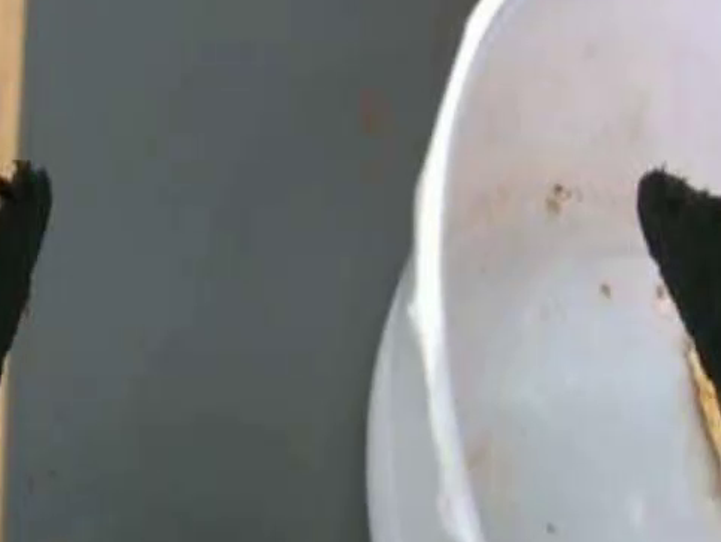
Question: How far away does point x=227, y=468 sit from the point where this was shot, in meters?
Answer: The camera is 0.214 meters from point x=227, y=468.

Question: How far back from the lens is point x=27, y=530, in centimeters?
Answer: Roughly 19.0 centimeters from the viewpoint.

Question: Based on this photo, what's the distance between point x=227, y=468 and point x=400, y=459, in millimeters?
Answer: I get 62 millimeters.

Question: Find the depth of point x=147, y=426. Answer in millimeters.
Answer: Approximately 210 millimeters.

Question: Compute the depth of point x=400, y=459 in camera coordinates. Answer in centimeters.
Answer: Estimated at 17.8 centimeters.

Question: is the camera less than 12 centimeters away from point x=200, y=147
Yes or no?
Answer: No

